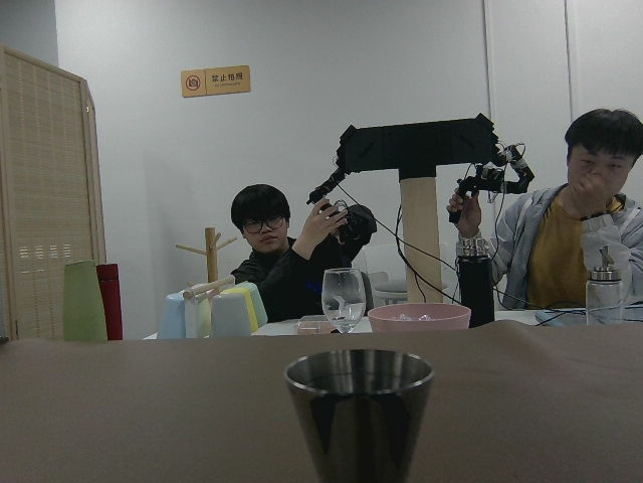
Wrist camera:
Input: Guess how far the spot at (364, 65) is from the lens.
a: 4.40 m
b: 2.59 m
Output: b
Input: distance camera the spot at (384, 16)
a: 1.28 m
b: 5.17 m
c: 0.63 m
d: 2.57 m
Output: d
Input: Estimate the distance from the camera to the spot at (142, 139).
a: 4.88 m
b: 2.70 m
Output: b
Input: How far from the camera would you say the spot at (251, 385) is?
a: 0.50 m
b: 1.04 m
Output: a
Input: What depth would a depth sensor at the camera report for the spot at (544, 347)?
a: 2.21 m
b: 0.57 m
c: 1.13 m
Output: b
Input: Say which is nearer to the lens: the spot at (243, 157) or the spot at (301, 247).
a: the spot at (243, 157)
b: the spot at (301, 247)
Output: b
